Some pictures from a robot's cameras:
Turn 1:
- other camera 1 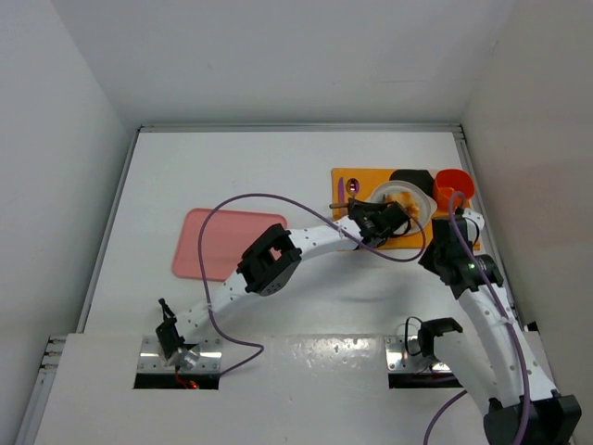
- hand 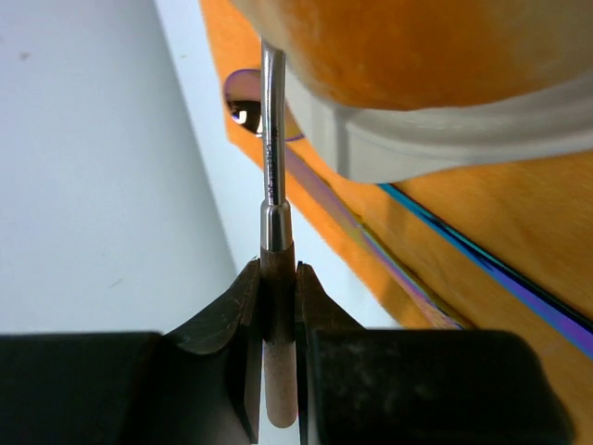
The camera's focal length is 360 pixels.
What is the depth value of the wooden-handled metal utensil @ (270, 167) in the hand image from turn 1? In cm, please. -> 10.8 centimeters
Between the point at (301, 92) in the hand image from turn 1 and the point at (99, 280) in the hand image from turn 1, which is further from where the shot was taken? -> the point at (99, 280) in the hand image from turn 1
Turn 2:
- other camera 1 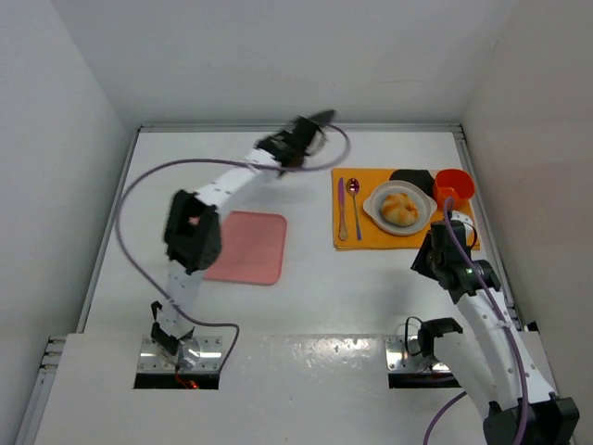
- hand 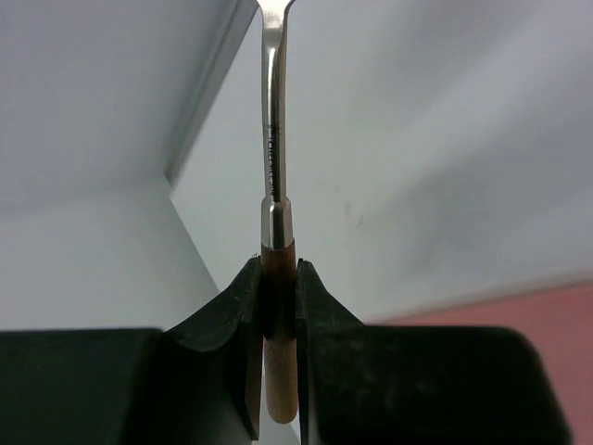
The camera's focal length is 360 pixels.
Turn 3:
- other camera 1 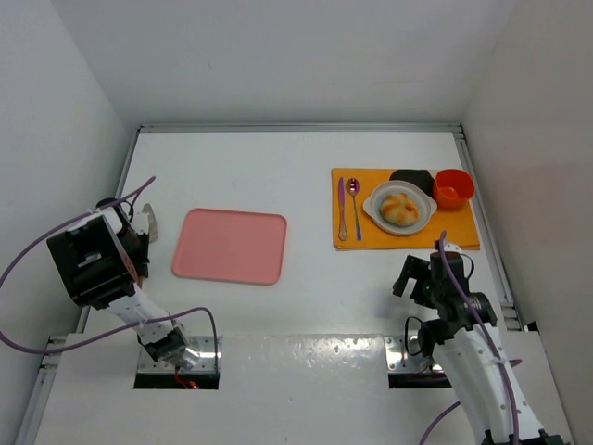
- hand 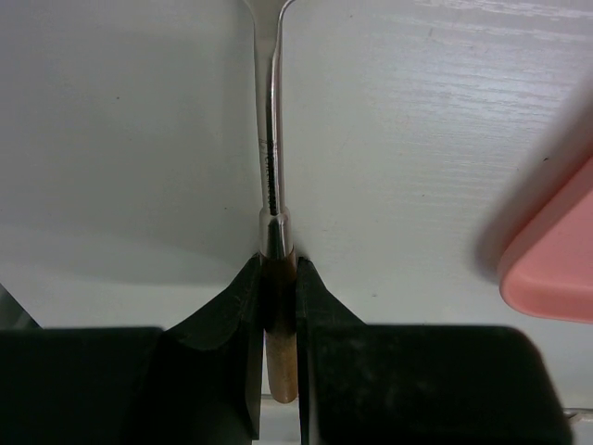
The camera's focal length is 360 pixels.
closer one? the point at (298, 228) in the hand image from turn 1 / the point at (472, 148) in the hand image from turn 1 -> the point at (472, 148) in the hand image from turn 1
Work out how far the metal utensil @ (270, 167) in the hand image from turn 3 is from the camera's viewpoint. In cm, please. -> 10.5 centimeters
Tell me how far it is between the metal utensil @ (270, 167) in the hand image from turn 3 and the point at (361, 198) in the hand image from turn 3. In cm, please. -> 3.3 centimeters
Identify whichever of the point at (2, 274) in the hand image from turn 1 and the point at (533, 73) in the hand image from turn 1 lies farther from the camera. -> the point at (2, 274) in the hand image from turn 1
